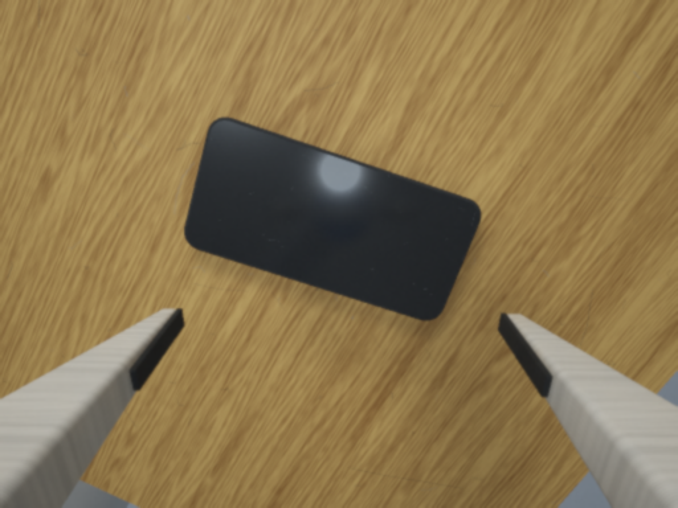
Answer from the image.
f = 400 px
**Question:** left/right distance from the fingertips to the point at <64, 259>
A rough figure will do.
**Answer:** 167 millimeters left or so.

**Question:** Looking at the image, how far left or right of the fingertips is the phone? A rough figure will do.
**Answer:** 7 millimeters left or so.

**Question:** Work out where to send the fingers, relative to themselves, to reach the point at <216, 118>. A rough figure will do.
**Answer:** You'd move 70 millimeters left, 49 millimeters up and 131 millimeters forward.

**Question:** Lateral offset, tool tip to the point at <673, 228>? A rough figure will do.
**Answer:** It comes to 193 millimeters right.

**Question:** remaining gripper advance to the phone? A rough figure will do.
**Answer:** The phone: 116 millimeters.

